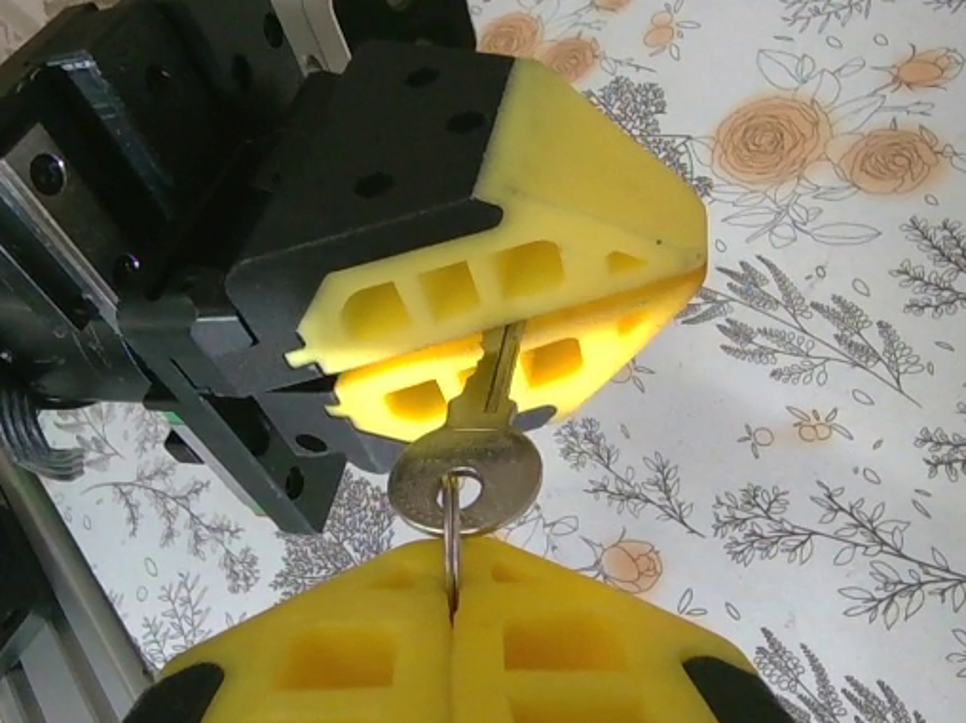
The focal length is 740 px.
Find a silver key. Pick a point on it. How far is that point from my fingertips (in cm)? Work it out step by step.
Where the fingertips would meet: at (451, 577), depth ≈ 9.3 cm
Silver key: at (477, 446), depth ≈ 9.0 cm
Ahead = object depth - fingertip depth = 9.0 - 9.3 = -0.3 cm
Right of the fingertips ≈ 0.3 cm
Down from the fingertips ≈ -1.7 cm
Straight-line distance = sqrt(ahead^2 + right^2 + down^2) = sqrt((-0.3)^2 + 0.3^2 + (-1.7)^2) = 1.8 cm
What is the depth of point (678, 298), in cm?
11.2
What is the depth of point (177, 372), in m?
0.114
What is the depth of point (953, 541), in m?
0.195
